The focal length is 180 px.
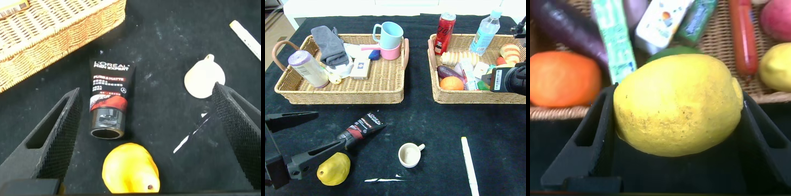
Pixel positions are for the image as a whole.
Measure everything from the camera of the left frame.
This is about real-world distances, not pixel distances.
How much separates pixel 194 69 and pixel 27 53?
24.1 centimetres

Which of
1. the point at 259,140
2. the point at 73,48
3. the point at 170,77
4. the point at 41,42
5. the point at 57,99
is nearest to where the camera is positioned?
the point at 259,140

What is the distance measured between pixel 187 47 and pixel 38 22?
0.26 metres

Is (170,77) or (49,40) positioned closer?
(49,40)

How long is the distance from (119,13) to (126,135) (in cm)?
20.4

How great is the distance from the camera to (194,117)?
290 mm

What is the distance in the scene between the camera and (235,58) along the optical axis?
340mm

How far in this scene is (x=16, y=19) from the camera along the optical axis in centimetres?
28.2

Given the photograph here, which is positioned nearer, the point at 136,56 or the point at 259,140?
the point at 259,140

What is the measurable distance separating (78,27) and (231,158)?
12.23 inches

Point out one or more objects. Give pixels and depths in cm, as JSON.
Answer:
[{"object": "bumpy yellow fruit", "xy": [128, 168], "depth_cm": 19.2}]

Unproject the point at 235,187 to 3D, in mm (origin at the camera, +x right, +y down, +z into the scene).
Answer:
(161, 137, 265)

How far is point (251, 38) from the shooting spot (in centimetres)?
34.4

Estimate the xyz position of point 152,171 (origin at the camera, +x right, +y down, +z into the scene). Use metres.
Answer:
(0.023, 0.077, 0.185)

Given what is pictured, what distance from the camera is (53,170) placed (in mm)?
76

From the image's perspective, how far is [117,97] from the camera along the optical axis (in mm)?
241

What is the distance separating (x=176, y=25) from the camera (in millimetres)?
340

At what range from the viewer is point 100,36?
1.007 feet
